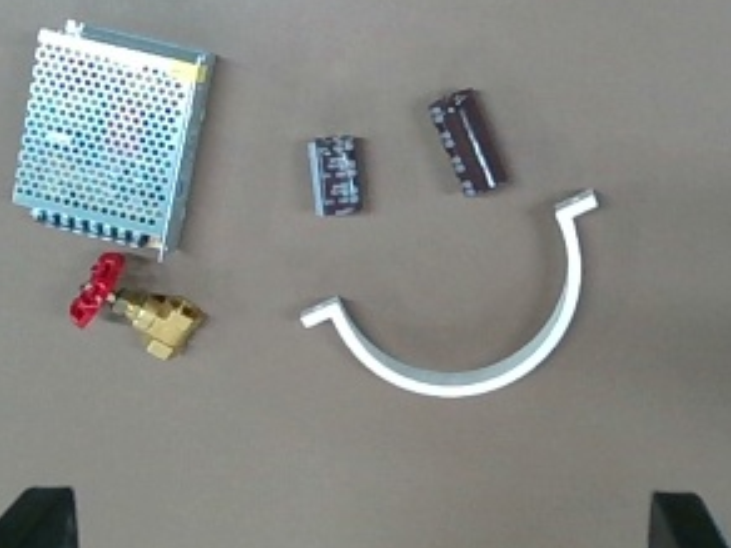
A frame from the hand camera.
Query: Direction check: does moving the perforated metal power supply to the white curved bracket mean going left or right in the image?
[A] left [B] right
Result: [B]
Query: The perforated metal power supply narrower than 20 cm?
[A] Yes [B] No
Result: [A]
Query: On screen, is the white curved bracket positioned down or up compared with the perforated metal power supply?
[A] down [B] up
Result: [A]
